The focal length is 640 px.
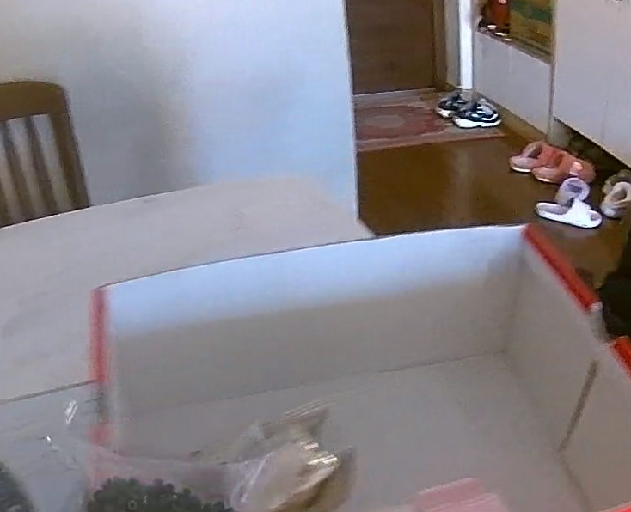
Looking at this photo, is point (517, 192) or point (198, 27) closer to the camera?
point (198, 27)

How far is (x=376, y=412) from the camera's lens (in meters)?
0.41

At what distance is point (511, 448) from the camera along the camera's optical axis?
1.262 feet

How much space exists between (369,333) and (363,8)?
277.3cm

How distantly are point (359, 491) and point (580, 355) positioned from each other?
155mm

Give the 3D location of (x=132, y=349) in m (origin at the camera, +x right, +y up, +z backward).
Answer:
(-0.112, -0.057, -0.381)

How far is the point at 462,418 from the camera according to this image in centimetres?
40.7

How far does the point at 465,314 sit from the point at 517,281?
4.3 centimetres

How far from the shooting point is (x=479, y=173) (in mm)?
2480

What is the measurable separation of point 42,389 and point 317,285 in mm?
223

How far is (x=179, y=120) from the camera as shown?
1.32 metres

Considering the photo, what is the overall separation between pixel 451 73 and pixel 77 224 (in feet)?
9.06

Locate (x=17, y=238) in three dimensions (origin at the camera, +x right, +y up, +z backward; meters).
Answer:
(-0.315, 0.028, -0.639)

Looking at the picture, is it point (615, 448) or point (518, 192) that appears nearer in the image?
point (615, 448)

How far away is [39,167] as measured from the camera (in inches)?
48.25

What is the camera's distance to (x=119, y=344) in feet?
1.24

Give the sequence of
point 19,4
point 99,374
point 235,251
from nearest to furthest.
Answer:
point 99,374, point 235,251, point 19,4

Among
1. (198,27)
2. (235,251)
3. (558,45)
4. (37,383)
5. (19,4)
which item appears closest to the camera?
(37,383)

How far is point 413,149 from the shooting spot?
2666 millimetres

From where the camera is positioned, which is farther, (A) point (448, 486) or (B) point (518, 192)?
(B) point (518, 192)

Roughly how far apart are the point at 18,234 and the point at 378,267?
0.43 m

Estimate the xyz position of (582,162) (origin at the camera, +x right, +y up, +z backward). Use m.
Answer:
(1.055, 0.406, -2.365)

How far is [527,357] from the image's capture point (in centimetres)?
42.3
